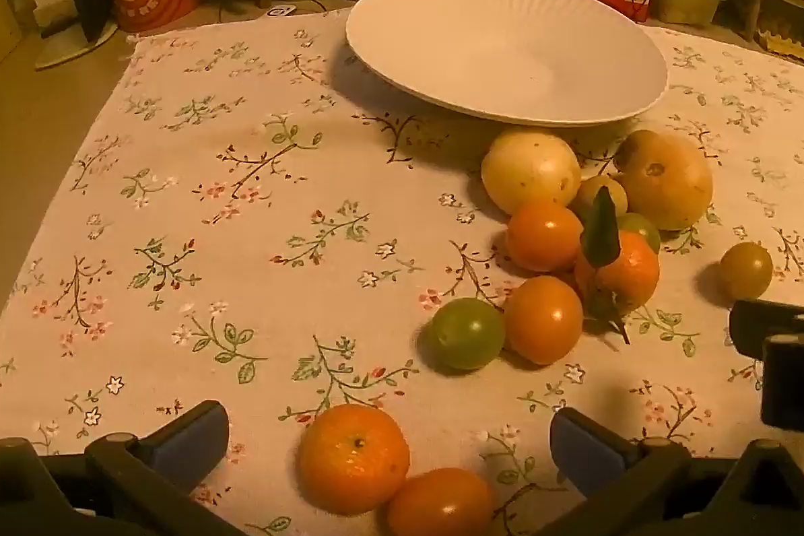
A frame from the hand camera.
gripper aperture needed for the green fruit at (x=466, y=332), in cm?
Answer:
3.1 cm
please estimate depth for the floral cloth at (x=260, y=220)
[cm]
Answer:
25.0 cm
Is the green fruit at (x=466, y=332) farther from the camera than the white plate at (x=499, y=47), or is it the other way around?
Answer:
the white plate
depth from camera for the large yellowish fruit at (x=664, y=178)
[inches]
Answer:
8.7 in
